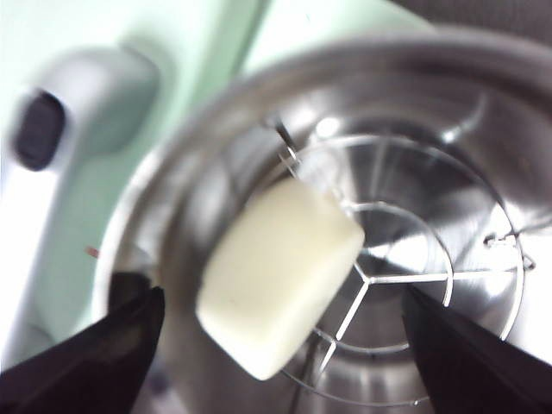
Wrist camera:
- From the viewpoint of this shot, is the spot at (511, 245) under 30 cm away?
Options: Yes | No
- Yes
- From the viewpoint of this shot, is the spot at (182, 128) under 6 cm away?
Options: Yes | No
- No
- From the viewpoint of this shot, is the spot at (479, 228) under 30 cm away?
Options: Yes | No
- Yes
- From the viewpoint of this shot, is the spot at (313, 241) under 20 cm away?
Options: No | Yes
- Yes
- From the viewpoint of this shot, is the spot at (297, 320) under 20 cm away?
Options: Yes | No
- Yes
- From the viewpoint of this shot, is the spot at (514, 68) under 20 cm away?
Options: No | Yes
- Yes
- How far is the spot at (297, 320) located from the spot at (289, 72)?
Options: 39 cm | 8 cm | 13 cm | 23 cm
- 8 cm
